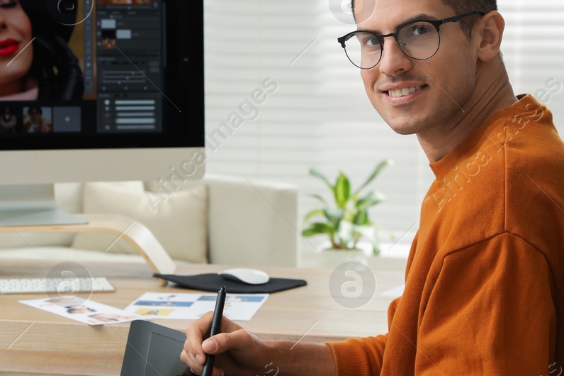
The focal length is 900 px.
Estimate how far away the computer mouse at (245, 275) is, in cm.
180.0
